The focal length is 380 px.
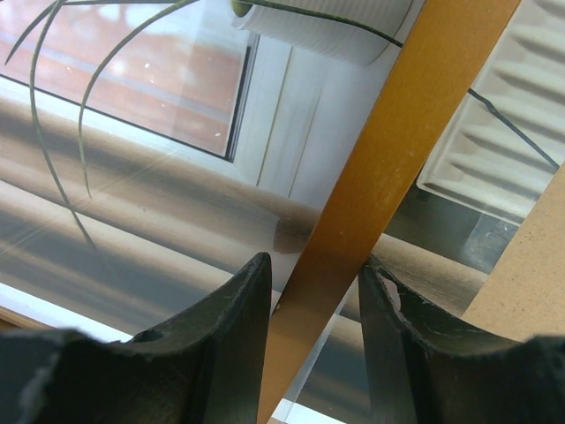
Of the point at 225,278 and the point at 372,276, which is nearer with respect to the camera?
the point at 372,276

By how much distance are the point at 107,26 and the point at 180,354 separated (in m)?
0.130

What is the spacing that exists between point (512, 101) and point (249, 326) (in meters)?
0.100

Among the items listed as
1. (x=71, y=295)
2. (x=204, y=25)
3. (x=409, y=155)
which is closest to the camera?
(x=409, y=155)

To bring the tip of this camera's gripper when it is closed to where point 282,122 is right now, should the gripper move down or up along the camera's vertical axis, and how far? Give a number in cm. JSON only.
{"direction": "up", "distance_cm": 5.0}

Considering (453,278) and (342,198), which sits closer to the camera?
(342,198)

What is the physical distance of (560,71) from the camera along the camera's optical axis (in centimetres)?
10.1

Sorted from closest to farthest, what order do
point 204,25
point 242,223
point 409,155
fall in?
1. point 409,155
2. point 204,25
3. point 242,223

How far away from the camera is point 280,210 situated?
0.493 feet

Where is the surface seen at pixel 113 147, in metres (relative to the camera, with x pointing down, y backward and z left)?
(-0.026, -0.161, 0.068)

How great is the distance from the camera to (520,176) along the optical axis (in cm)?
11.7

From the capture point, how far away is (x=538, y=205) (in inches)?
4.74

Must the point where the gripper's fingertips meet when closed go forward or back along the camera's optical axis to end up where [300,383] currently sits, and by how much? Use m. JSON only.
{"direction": "forward", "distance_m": 0.041}

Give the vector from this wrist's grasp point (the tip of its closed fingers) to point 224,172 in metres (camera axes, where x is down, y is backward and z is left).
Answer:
(-0.034, -0.002, 0.034)

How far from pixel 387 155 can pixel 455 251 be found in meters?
0.052

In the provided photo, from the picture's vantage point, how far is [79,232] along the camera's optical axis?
0.622 feet

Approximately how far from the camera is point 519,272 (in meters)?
0.133

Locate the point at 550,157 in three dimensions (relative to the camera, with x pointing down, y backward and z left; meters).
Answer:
(-0.017, -0.112, -0.084)

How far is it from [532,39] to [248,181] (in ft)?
0.338

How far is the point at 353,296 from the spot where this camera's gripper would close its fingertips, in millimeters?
25

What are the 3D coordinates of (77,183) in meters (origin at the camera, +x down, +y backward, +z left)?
(-0.013, -0.176, 0.089)

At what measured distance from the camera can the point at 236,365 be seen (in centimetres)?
8.3

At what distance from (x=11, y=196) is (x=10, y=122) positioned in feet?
0.128

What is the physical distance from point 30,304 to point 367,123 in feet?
0.723

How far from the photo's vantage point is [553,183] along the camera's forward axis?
4.57 inches

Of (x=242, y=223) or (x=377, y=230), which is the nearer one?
(x=377, y=230)

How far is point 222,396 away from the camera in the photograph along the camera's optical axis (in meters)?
0.072
